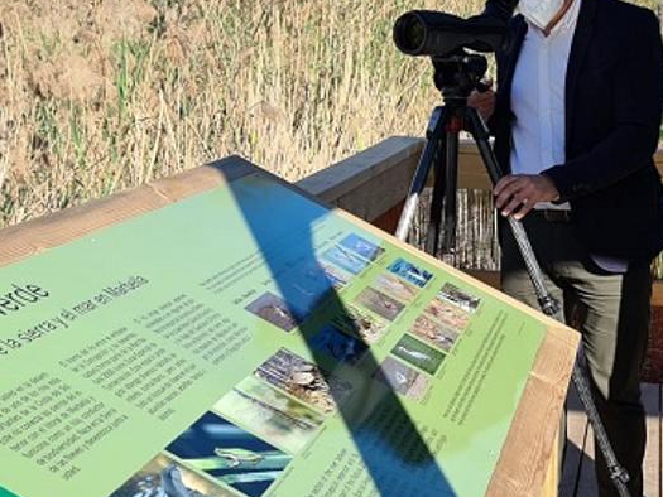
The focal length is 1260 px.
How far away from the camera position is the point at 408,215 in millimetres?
2300

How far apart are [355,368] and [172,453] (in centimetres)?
42

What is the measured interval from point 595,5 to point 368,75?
1862mm

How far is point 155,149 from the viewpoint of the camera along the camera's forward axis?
3.18m

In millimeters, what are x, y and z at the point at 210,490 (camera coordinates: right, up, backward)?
(-103, -205, -1074)

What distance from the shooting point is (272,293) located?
5.08ft

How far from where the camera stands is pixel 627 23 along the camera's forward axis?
2.53 metres

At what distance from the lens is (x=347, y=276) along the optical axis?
69.7 inches

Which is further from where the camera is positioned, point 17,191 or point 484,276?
point 484,276

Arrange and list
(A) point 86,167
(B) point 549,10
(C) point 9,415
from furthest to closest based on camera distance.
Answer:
(A) point 86,167 > (B) point 549,10 > (C) point 9,415

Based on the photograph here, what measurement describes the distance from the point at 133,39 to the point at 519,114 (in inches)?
55.6

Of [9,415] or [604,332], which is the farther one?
[604,332]

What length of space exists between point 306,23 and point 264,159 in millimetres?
832

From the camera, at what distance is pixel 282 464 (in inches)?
46.4

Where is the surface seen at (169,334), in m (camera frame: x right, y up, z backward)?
(-0.17, -0.09, -1.29)

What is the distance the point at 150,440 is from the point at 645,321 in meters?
1.86

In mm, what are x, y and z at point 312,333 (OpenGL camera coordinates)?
(-23, -102, -1506)

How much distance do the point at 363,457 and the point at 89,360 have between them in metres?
0.31

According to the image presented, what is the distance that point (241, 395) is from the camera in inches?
49.5

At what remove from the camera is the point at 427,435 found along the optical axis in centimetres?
142

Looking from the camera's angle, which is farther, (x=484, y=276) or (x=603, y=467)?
(x=484, y=276)

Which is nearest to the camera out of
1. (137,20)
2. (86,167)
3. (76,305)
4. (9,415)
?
(9,415)

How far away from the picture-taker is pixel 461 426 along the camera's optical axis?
1485mm
